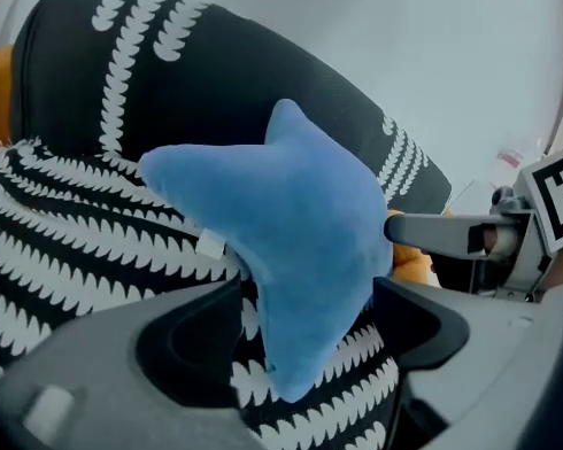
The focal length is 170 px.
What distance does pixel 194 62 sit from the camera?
17.4 cm

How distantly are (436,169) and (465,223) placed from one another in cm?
68.7

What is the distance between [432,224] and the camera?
0.325ft

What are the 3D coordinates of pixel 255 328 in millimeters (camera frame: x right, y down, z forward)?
(-29, 107, 172)

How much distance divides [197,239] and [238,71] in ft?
0.795

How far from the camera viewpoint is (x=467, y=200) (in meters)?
0.723

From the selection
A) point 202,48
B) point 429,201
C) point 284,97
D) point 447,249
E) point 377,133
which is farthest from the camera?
point 429,201

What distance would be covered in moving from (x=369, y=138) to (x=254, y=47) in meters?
0.313

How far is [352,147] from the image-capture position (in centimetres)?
34.5

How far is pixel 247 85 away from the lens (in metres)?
0.216

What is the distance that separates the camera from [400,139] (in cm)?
37.9

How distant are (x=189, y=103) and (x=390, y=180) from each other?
0.535m

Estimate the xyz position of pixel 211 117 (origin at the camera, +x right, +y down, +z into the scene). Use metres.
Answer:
(-0.112, -0.158, 0.231)

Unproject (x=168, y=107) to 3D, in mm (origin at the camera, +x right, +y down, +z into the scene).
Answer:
(-174, -162, 203)

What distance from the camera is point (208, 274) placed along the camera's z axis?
18.6cm

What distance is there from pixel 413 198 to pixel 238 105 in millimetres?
664

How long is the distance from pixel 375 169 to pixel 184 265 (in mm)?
463

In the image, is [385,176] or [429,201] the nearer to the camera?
[385,176]

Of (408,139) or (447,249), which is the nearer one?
(447,249)

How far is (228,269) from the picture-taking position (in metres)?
0.201

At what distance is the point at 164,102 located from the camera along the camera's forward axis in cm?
19.8

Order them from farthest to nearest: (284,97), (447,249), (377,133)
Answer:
(377,133) → (284,97) → (447,249)

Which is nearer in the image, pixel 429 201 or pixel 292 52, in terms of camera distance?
pixel 292 52
